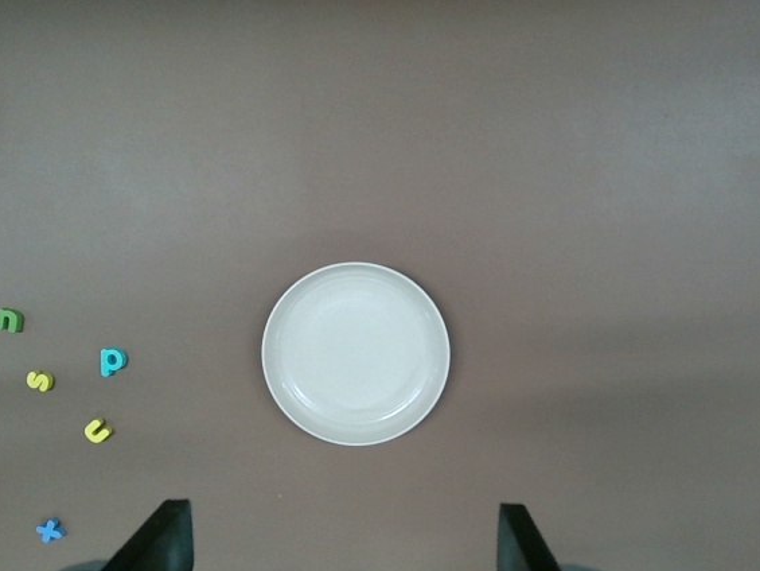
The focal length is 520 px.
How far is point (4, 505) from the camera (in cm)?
61.3
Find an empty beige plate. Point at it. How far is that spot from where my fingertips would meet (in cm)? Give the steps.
Where the fingertips would meet: pixel (349, 514), depth ≈ 16.4 cm
Empty beige plate: pixel (355, 352), depth ≈ 56.9 cm
Forward = object depth - fingertip depth = 56.9 - 16.4 = 40.5 cm
Right of the fingertips ≈ -2.0 cm
Down from the fingertips ≈ -3.0 cm
Distance = sqrt(forward^2 + right^2 + down^2) = sqrt(40.5^2 + (-2.0)^2 + (-3.0)^2) = 40.7 cm
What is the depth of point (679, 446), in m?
0.58
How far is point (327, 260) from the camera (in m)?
0.56
